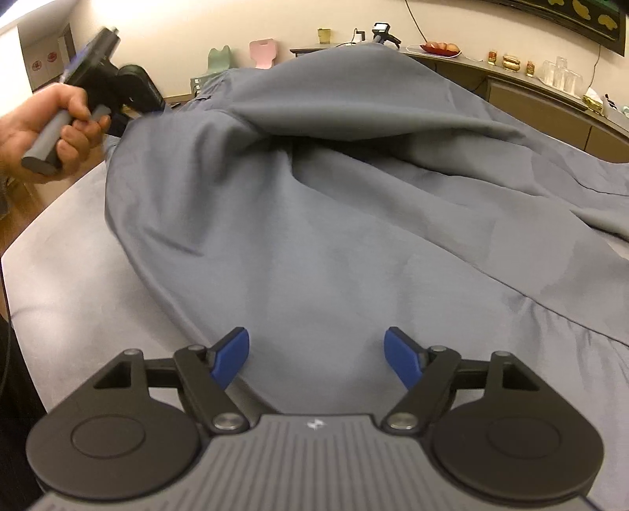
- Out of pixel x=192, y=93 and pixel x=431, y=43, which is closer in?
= pixel x=431, y=43
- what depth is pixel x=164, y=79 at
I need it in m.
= 2.49
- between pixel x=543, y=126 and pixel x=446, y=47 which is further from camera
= pixel x=446, y=47
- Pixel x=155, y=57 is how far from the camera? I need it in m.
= 2.28
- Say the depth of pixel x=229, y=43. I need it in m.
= 1.90
